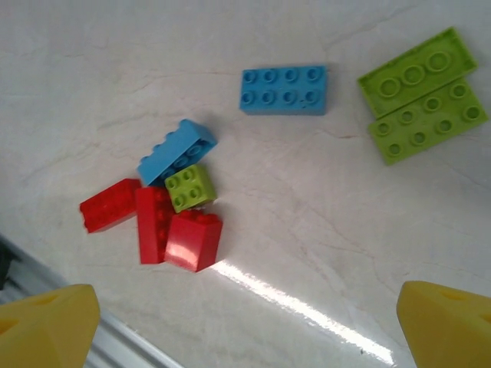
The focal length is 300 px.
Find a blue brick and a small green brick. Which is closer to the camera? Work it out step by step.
Blue brick: at (273, 91), depth ~ 22.6 cm
Small green brick: at (189, 187), depth ~ 24.9 cm
Compare the depths: 22.6 < 24.9
Closer: blue brick
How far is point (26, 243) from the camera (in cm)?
34.9
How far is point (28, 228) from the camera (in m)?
0.348
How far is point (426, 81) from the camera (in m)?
0.197
